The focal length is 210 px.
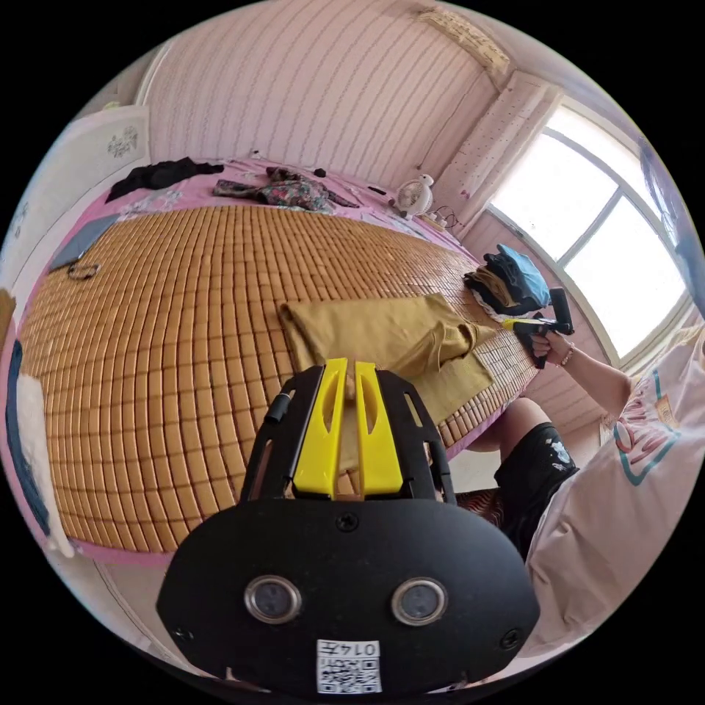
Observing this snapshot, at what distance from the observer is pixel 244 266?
0.36 metres

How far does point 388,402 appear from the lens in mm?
93

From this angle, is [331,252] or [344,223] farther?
[344,223]

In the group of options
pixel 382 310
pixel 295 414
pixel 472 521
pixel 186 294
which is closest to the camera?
pixel 472 521

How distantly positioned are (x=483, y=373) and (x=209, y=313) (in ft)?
2.04

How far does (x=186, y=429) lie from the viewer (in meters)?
0.19

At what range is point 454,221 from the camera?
1.55m

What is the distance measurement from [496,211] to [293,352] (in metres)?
2.26

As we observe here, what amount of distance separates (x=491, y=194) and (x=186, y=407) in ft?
7.42

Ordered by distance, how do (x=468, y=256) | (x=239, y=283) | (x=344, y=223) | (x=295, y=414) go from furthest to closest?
(x=468, y=256) > (x=344, y=223) > (x=239, y=283) > (x=295, y=414)

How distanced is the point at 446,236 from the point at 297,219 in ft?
3.84

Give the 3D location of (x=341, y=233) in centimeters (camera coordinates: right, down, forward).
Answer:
(-4.8, -40.9, 60.3)

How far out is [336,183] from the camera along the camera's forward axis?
100.4 centimetres

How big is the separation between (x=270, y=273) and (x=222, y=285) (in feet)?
0.33

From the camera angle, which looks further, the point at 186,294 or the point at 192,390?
the point at 186,294

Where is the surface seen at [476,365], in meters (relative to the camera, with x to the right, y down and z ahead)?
(0.320, 0.018, 0.492)

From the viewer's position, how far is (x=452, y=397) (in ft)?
1.29

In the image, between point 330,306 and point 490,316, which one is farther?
point 490,316

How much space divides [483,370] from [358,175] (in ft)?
6.26

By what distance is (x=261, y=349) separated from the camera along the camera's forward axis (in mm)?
286

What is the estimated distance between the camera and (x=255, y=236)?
427 millimetres

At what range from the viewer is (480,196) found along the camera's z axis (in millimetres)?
1270

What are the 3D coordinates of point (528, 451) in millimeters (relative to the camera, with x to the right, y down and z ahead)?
(412, 221, 361)
